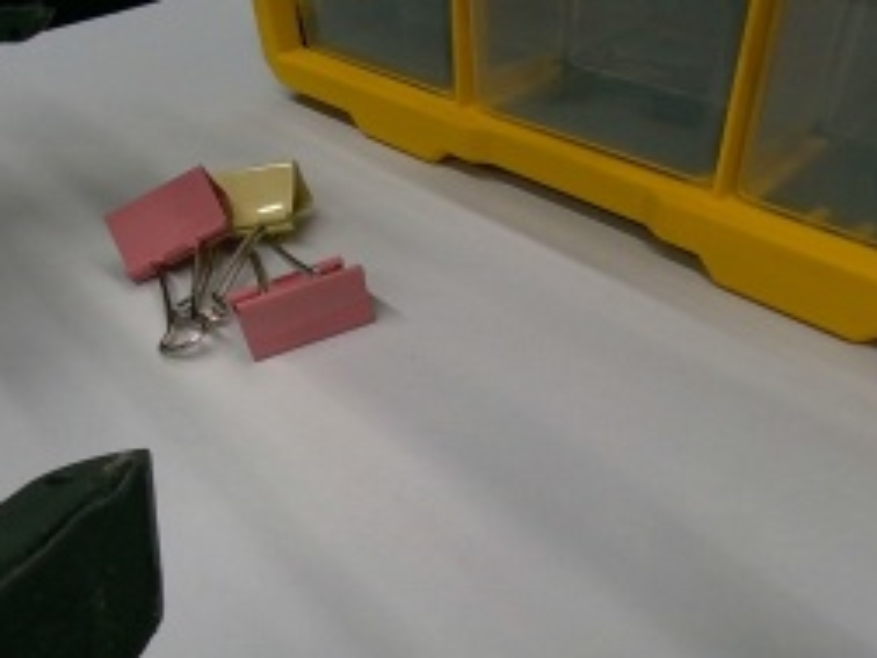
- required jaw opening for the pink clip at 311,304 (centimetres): 2.3
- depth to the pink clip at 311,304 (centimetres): 24.1
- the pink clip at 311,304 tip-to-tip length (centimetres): 4.1
